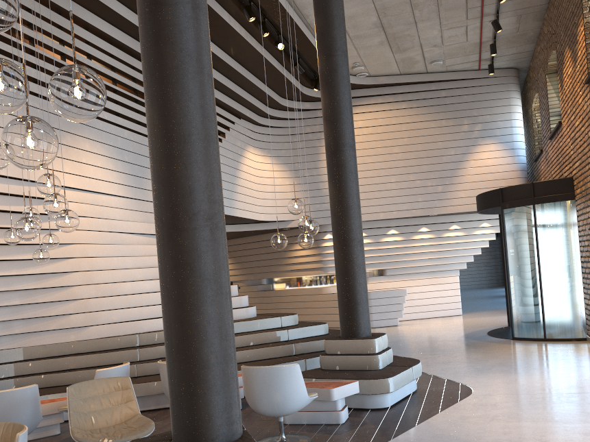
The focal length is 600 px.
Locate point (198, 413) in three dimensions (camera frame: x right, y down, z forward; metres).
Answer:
(-0.49, 0.98, 2.99)

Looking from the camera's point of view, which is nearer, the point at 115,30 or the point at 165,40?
the point at 165,40

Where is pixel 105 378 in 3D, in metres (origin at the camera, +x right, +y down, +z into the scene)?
(-1.68, 1.40, 5.23)

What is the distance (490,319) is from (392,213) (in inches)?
140

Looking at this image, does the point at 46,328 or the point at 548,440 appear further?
the point at 46,328

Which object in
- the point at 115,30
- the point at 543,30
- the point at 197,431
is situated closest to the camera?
the point at 197,431

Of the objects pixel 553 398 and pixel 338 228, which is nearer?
pixel 553 398

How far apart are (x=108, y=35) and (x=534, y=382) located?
295 inches

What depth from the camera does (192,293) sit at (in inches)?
120

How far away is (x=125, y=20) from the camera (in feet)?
29.4

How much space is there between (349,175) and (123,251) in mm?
3464

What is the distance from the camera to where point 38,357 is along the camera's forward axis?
742cm

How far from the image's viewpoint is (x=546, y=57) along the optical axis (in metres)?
12.5

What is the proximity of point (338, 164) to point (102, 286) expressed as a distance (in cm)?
350

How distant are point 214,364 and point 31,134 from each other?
160cm

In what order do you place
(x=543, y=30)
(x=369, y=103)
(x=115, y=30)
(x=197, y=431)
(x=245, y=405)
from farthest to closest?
(x=369, y=103)
(x=543, y=30)
(x=115, y=30)
(x=245, y=405)
(x=197, y=431)

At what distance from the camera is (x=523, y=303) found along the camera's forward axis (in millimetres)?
10798

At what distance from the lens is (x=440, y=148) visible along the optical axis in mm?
15319

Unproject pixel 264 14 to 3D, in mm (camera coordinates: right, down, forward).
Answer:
(-538, -3581, 10866)

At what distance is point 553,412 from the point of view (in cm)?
578

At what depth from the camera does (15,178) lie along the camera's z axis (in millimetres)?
6875

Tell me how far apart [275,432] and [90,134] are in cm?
487

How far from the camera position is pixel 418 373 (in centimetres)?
712
